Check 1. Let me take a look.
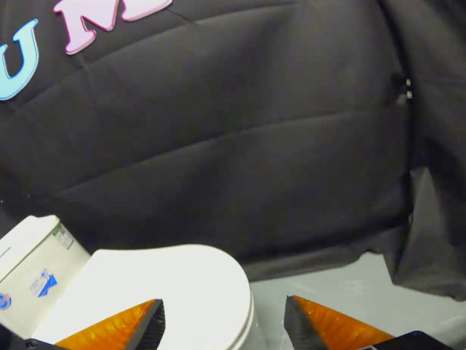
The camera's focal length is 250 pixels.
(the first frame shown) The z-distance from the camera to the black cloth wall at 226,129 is 64.5 centimeters.
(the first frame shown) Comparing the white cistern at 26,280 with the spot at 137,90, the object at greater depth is the spot at 137,90.
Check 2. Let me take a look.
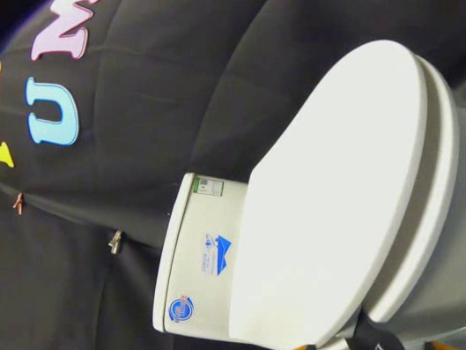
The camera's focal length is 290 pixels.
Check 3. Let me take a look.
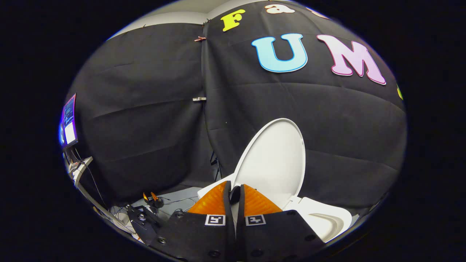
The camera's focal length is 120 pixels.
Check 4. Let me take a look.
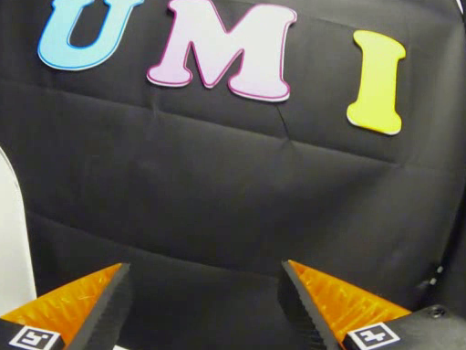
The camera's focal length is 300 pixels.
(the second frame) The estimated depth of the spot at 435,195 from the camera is 11.8 centimeters.
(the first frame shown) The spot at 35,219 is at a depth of 54.9 centimeters.
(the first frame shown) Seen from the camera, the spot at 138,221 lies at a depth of 77.1 centimeters.
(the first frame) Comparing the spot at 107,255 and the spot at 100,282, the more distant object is the spot at 107,255.
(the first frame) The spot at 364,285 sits 58.0 centimeters from the camera.
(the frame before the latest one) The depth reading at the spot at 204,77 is 95.5 centimeters.
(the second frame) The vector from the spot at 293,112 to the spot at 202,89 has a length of 24.0 centimeters.
